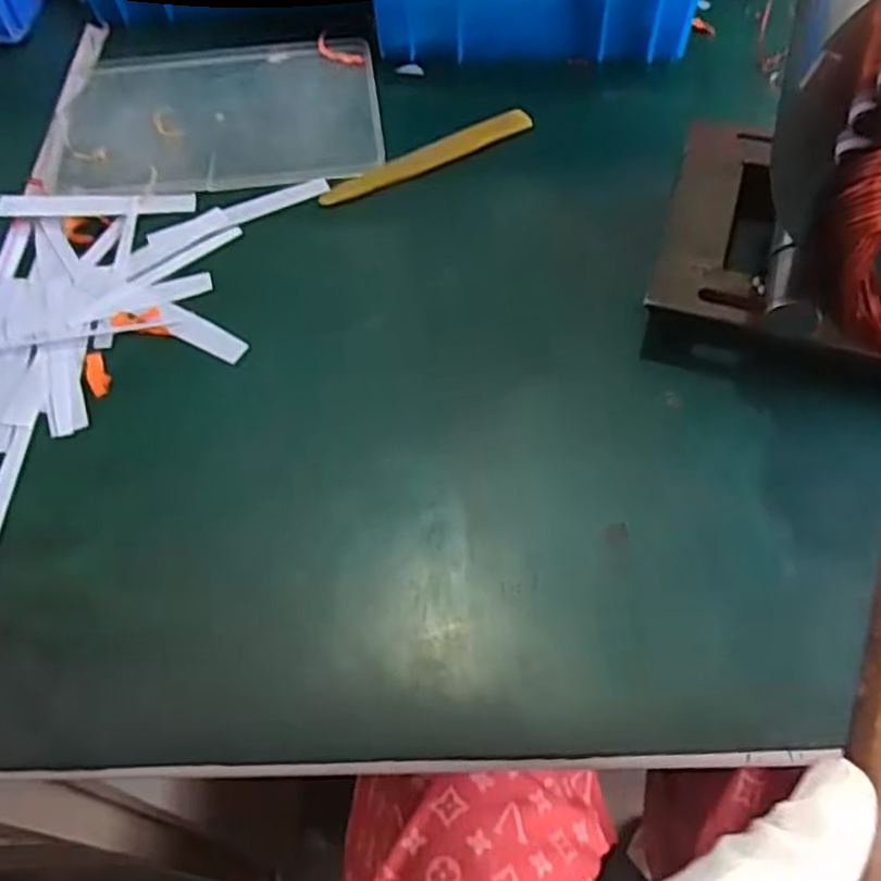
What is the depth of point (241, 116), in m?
0.45
